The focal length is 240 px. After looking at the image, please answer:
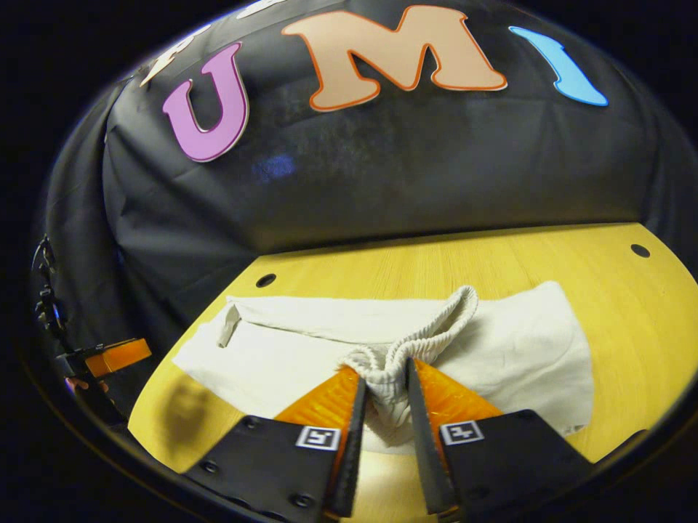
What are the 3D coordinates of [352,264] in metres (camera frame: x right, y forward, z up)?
(0.007, 0.529, -0.007)

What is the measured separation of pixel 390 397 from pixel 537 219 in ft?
1.663

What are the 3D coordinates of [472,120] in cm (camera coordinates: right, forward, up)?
(21.2, 30.7, 29.7)

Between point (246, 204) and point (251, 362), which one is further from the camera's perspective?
point (246, 204)

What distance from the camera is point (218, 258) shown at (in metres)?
0.688

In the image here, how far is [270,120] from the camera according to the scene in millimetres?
377

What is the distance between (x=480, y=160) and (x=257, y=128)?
0.459 metres

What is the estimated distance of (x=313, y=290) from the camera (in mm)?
484

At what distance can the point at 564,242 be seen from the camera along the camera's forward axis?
0.320 meters

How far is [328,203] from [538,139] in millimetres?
475

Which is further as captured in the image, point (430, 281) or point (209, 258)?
point (209, 258)

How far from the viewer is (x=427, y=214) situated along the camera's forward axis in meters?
0.457

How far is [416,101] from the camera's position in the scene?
310 mm

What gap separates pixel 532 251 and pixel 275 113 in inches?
23.45

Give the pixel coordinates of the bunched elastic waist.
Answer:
[415,334]

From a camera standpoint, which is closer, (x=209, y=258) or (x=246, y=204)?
(x=246, y=204)

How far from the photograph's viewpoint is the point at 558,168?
286 mm

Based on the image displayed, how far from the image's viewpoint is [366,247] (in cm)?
57.7
